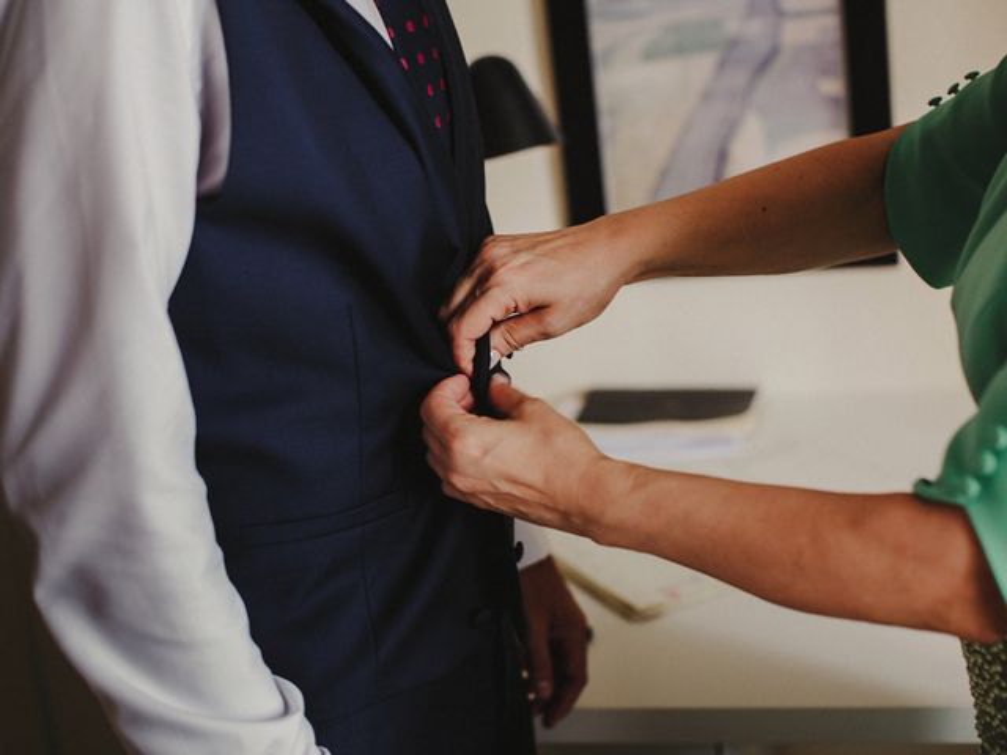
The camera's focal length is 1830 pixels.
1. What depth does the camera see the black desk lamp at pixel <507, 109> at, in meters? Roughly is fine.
Approximately 2.08 meters.
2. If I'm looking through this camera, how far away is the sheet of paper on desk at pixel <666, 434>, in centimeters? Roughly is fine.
Its depth is about 221 centimeters.
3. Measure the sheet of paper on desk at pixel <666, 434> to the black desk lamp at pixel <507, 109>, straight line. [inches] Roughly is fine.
Roughly 17 inches.
